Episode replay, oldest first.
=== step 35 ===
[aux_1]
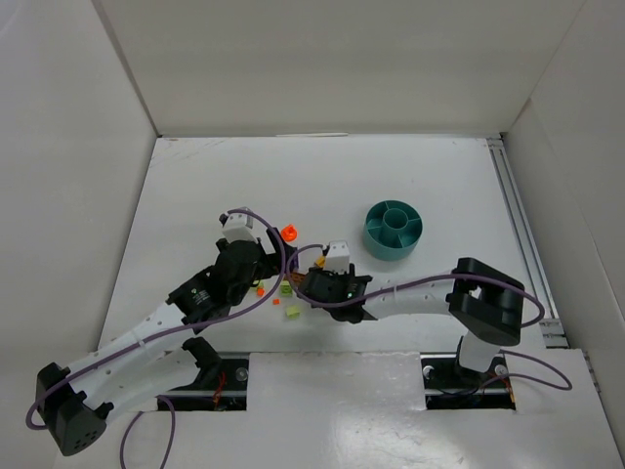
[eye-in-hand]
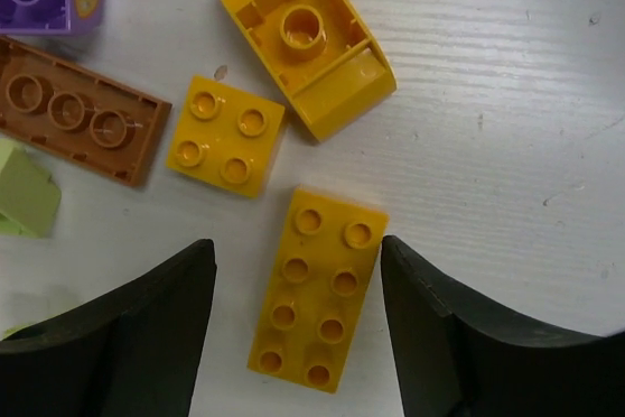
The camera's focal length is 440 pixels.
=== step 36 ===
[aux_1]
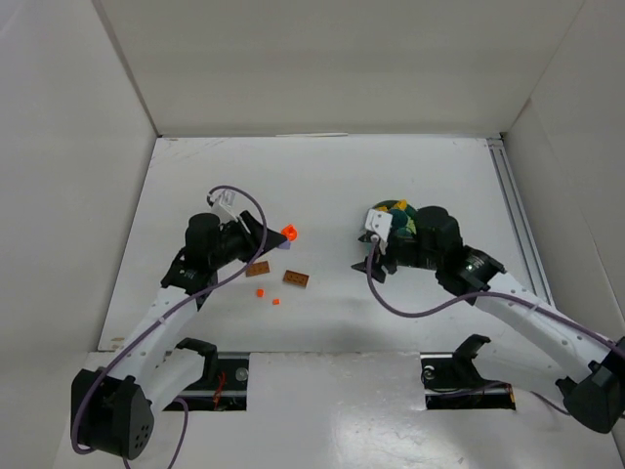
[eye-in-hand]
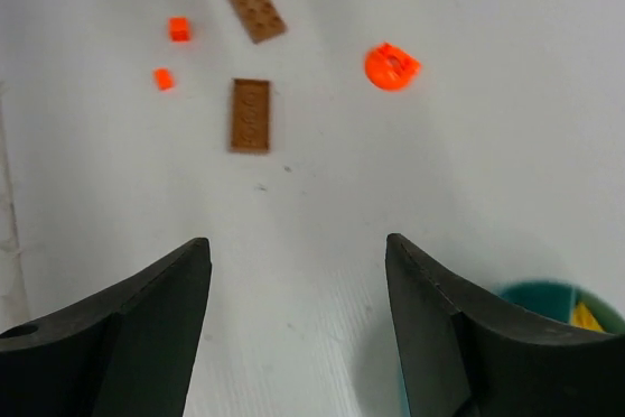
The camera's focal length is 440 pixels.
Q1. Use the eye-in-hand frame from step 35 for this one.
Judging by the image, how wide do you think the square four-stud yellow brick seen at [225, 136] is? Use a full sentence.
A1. The breadth of the square four-stud yellow brick seen at [225, 136] is about 3 cm.

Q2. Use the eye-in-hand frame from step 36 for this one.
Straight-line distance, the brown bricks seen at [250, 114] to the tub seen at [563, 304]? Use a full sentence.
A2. A string stretched from the brown bricks seen at [250, 114] to the tub seen at [563, 304] would measure 27 cm.

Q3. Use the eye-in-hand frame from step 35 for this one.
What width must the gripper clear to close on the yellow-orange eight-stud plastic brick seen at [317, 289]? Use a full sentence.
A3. The width of the yellow-orange eight-stud plastic brick seen at [317, 289] is 3 cm.

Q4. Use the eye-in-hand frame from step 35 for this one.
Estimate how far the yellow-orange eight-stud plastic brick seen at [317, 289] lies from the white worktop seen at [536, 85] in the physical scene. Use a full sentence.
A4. The white worktop seen at [536, 85] and the yellow-orange eight-stud plastic brick seen at [317, 289] are 10 cm apart.

